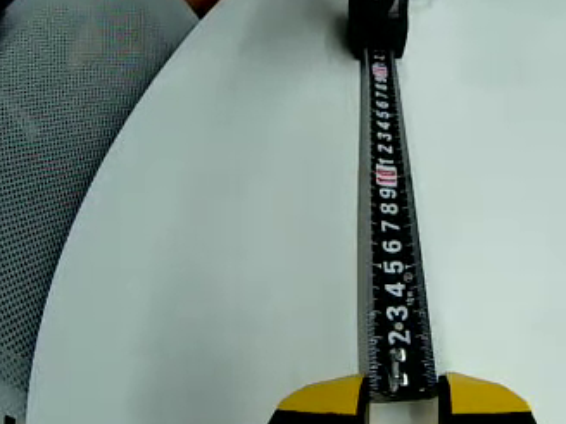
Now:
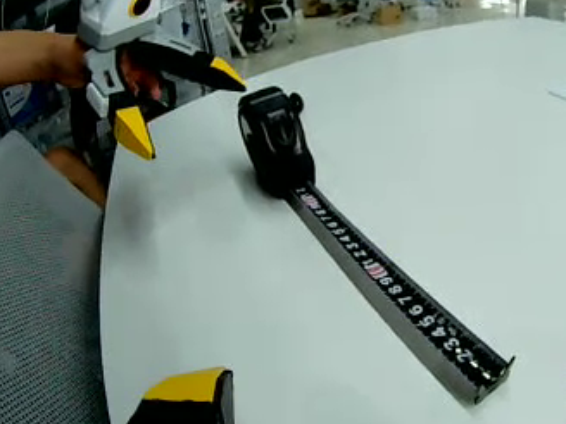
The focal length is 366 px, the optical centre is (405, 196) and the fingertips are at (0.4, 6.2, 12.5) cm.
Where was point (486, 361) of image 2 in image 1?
[416, 362]
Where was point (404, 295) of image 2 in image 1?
[393, 221]
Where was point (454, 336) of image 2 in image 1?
[407, 306]
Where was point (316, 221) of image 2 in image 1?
[369, 95]
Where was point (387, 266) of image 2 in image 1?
[402, 177]
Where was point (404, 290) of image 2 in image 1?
[399, 215]
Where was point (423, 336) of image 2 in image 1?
[371, 284]
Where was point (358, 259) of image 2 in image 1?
[377, 153]
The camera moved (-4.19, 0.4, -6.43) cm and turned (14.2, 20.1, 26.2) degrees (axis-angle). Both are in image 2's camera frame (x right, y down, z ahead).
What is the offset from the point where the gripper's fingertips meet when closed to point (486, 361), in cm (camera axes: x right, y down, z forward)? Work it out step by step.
Match in image 1: (416, 362)
Lens distortion: large, but it has little effect on this depth
Corrected for the turn = (416, 362) rotated by (-14.2, -20.1, -26.2) degrees = (390, 493)
Disparity in y = 493 − 361 = 132 px
Pixels from centre = 493 − 196 = 297 px
Depth = (focal length × move down − pixels from centre × move ahead) / disparity = (366 × 0.4 − 297 × (-6.43)) / 132 = (146.4 − (-1909.71)) / 132 = 2056.11 / 132 = 15.6 cm
Right of the camera ≈ 3.7 cm
Down from the camera ≈ 7.7 cm
From the fingertips = (right, down, depth) − fingertips = (3.7, 7.7, 15.6) − (0.4, 6.2, 12.5) = (3.3, 1.5, 3.1) cm
Between the fingers? no
